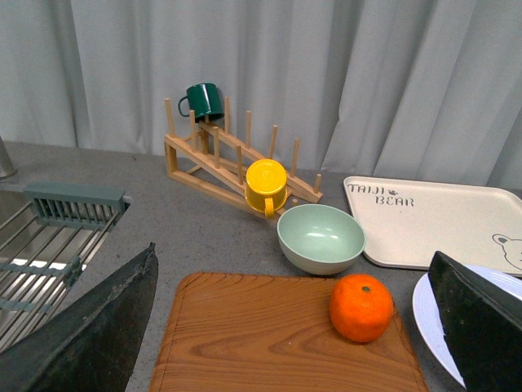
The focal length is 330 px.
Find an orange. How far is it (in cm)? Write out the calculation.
Pixel: (360, 307)
Opposite edges: (346, 337), (374, 278)
Size in the image = sqrt((374 - 346)**2 + (337 - 278)**2) = 65 px
Actual size ~ 7.7 cm
Depth = focal length * actual size / size in the image = 330 * 7.7 / 65 = 39.1 cm
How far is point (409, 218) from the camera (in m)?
0.641
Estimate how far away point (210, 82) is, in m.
0.698
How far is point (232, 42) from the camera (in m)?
0.644
